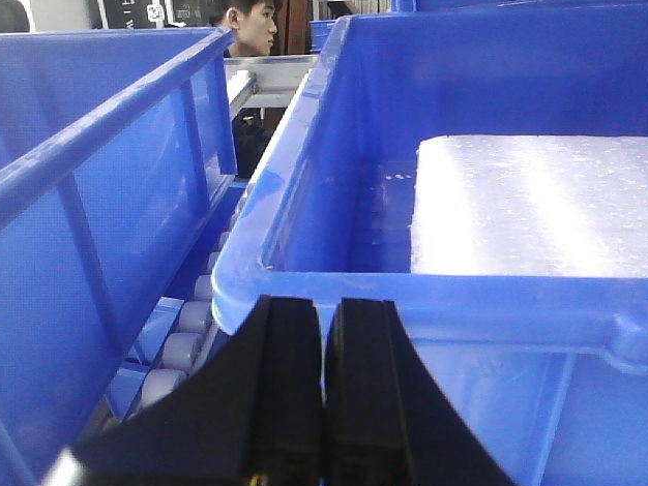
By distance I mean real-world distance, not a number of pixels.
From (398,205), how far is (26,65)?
0.425 meters

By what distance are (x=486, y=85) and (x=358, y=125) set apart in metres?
0.142

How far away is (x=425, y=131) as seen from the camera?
1.919 ft

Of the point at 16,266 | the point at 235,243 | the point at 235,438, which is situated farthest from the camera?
the point at 16,266

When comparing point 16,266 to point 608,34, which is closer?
point 16,266

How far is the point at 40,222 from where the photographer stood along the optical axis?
0.855 ft

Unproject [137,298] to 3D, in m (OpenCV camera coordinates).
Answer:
(-0.138, 0.041, 0.376)

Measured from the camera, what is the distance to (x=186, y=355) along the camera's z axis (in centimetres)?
38.1

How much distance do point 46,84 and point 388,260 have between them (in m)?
0.416

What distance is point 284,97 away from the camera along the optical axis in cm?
103.3

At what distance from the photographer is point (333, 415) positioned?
8.2 cm

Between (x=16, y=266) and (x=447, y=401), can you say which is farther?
(x=16, y=266)

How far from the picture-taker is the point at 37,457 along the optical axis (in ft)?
0.894

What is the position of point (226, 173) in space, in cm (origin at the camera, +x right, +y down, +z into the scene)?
(-11.0, -7.9, 57.0)

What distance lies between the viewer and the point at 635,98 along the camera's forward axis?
0.534m

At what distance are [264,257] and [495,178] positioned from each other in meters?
0.307

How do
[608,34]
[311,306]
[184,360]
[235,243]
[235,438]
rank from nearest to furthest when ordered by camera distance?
[235,438] < [311,306] < [235,243] < [184,360] < [608,34]

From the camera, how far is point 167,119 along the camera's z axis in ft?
1.360

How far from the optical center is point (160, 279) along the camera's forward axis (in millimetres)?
419

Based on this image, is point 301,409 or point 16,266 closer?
point 301,409

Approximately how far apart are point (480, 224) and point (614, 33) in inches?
12.06

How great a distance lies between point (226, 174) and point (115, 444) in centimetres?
52.3

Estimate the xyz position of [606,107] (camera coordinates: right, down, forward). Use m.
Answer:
(0.297, -0.144, 0.543)
